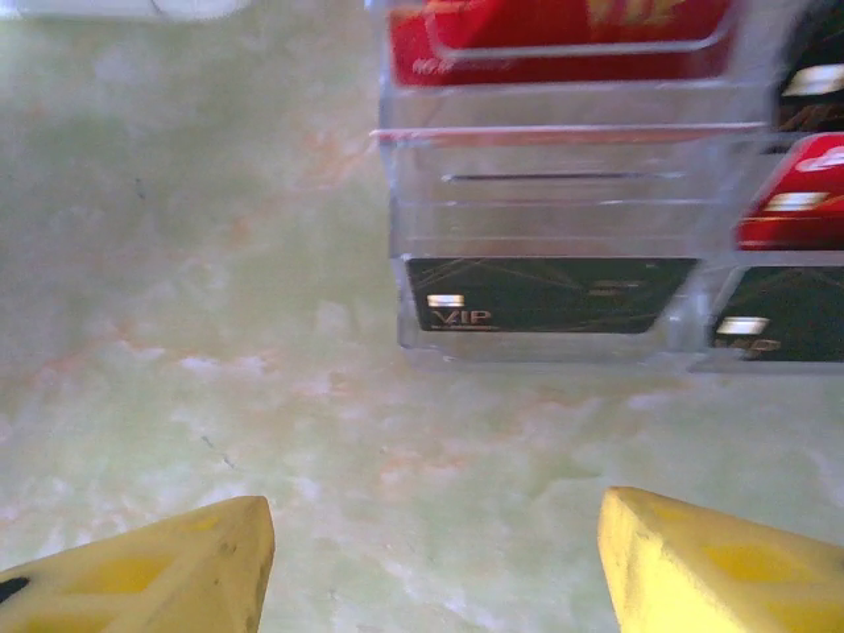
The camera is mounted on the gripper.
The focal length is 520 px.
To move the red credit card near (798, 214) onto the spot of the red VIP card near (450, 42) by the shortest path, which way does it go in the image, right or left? Left.
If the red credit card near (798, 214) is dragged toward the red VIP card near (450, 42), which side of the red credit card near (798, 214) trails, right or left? Right.
